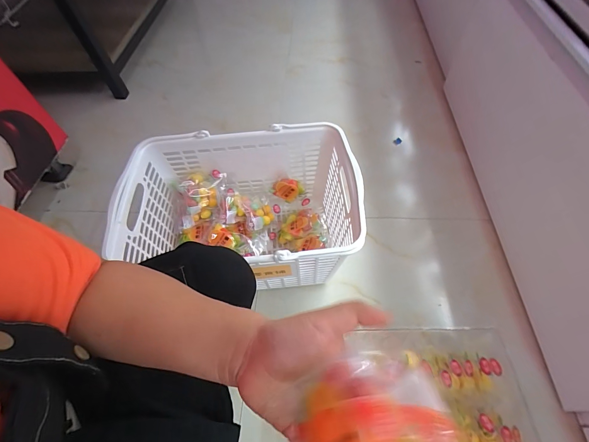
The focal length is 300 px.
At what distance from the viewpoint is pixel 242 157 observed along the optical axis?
67.5 centimetres

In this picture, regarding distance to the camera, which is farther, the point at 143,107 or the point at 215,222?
the point at 143,107

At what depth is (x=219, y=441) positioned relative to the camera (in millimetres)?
316

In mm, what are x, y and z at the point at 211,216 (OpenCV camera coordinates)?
(-193, -10, 699)

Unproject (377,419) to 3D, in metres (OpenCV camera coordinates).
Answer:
(0.039, 0.094, 0.143)

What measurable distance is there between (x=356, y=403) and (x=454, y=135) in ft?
2.900

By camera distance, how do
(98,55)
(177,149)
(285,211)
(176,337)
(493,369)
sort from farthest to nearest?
(98,55), (285,211), (177,149), (493,369), (176,337)

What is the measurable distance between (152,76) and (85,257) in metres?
1.045

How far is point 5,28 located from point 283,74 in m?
1.168

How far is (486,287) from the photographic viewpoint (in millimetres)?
645

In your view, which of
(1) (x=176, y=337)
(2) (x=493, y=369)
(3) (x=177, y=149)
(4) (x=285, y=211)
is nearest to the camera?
(1) (x=176, y=337)

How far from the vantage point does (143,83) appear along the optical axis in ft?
3.583

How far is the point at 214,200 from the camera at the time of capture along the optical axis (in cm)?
69.4

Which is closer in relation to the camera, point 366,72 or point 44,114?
point 44,114

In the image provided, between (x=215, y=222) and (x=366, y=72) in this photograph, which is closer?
(x=215, y=222)

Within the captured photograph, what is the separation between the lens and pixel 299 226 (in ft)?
2.274

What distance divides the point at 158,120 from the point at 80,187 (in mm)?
355

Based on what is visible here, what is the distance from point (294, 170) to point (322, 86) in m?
0.583

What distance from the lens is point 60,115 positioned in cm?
108.2

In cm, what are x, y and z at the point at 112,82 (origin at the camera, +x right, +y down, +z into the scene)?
(-65.5, -49.8, 108.2)

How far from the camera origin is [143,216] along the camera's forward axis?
1.976 ft

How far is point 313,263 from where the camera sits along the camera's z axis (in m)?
0.502

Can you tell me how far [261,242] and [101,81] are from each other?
92.2cm
